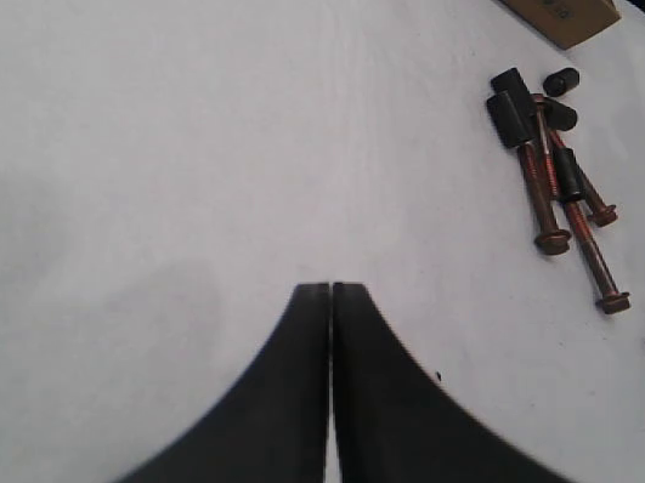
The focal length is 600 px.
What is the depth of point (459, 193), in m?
0.317
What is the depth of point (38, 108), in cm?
18.4
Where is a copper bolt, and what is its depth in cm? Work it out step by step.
Pixel: (612, 302)
Edges: (565, 212), (619, 311)
Span in pixels = √((619 - 565)² + (311 - 212)²) = 113 px
True span ≈ 6.6 cm
Distance = focal length × true span / span in pixels = 600 × 6.6 / 113 = 35.0 cm
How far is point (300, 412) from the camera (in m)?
0.073
